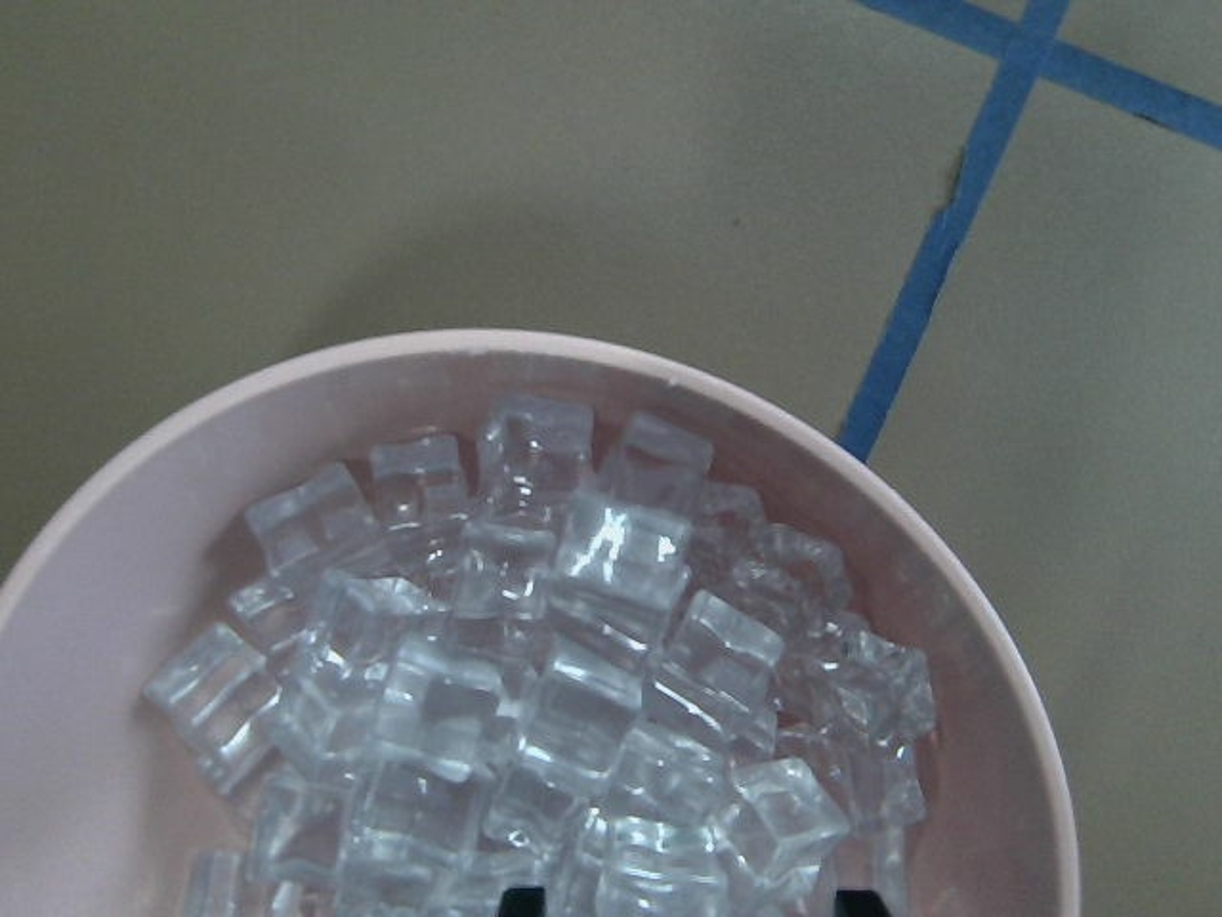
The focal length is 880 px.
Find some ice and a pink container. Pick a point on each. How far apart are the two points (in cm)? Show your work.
Ice: pixel (655, 467), depth ~ 18.5 cm
Pink container: pixel (107, 810), depth ~ 19.4 cm
Difference across the image ~ 14.2 cm
Depth difference = 19.4 - 18.5 = 0.9 cm
Distance = sqrt(difference across the image**2 + depth difference**2) = sqrt(14.2**2 + 0.9**2) = 14.2 cm
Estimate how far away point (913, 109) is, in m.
0.23
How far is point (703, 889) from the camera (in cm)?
18.6
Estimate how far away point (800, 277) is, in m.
0.24
